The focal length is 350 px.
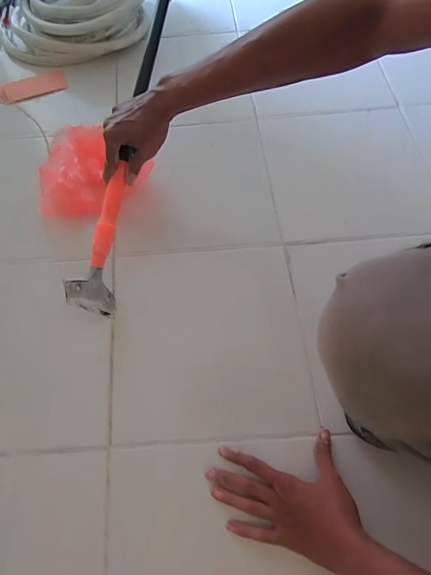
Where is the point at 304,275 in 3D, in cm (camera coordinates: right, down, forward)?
(14.8, -2.1, 61.3)

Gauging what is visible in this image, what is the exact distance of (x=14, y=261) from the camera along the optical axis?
58.0 centimetres

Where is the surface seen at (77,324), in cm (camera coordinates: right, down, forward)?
(-22.4, 5.9, 54.8)

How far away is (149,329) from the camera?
0.581 meters

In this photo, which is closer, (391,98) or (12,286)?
(12,286)

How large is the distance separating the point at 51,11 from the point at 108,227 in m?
0.555

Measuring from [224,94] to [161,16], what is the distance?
24.1 centimetres

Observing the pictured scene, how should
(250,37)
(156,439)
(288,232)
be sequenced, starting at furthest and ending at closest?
(288,232) > (156,439) > (250,37)

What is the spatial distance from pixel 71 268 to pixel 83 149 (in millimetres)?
218

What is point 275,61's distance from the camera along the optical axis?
0.392 m

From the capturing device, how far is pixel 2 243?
0.589 metres

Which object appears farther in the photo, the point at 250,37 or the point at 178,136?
the point at 178,136

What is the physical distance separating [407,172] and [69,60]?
0.796 metres

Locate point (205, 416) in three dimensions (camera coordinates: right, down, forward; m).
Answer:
(-0.017, 0.188, 0.526)

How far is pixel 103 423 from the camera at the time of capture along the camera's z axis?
19.88 inches

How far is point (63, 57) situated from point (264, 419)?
859 mm

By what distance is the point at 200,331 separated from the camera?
1.953 ft

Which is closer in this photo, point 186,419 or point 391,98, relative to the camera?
point 186,419

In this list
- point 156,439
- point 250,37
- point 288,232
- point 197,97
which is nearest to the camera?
point 250,37

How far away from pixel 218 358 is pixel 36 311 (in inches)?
12.08

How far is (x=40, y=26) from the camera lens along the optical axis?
0.694 m

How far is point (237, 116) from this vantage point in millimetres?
707

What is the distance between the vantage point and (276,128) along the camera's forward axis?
0.728 meters
